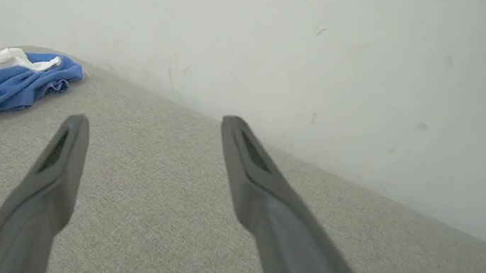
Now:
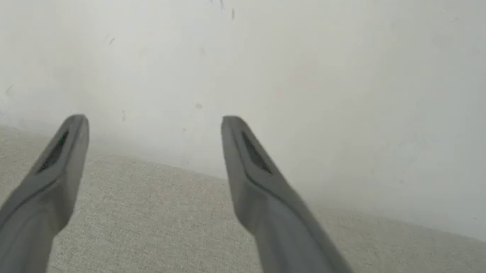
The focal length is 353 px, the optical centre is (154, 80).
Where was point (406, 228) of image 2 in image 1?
out of view
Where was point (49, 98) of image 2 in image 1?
[229, 85]
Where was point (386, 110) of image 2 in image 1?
out of view
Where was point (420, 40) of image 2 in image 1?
out of view
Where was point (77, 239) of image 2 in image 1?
hidden
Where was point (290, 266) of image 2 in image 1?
on the gripper
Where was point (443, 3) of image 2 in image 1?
out of view
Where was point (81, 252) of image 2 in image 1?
out of view
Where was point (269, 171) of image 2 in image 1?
on the gripper
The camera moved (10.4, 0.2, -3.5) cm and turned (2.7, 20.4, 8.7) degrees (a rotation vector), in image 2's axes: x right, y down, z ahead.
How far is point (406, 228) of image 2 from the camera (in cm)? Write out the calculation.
Match in image 1: out of view, so can't triangulate
Depth ≈ 41.8 cm
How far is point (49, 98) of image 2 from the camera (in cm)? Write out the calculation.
Match in image 1: (229, 85)
Lens distortion: small
Corrected for the turn = (229, 85) rotated by (-2.7, -20.4, -8.7) degrees = (103, 100)
Disparity in x = 103 - 49 = 54 px
Pixels from centre = 103 - 154 = -51 px
Depth = (focal length · move right - pixels from centre · move ahead) / disparity = (353 · 10.4 - (-51) · (-3.5)) / 54 = (3671.2 - 178.5) / 54 = 3492.7 / 54 = 64.7 cm
